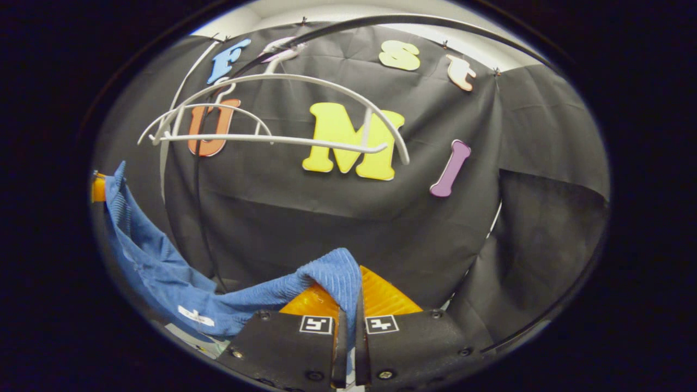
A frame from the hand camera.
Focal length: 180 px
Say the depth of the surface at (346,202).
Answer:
~26.3 inches
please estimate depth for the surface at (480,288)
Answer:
~25.5 inches
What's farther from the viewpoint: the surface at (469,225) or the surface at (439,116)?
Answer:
the surface at (469,225)
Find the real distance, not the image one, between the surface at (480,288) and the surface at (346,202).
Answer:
~37.2 inches
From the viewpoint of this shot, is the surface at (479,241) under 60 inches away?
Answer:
yes
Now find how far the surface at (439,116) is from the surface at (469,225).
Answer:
~24.2 inches
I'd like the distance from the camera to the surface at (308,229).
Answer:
~26.8 inches
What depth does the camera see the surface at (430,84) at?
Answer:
~21.5 inches
